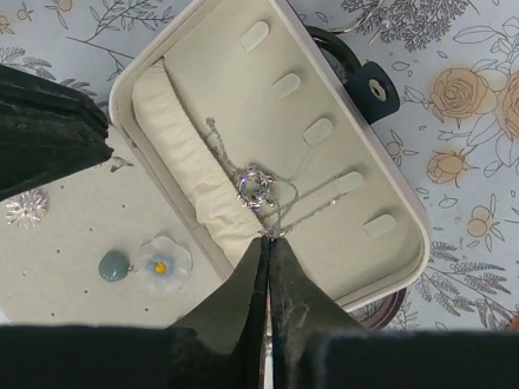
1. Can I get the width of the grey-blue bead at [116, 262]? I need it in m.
0.015 m wide.
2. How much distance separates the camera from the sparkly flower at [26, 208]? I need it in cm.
That's 23.3 cm.
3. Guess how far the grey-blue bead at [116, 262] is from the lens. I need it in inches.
Its depth is about 9.3 in.
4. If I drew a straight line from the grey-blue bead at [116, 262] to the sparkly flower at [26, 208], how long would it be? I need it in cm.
Roughly 5.3 cm.
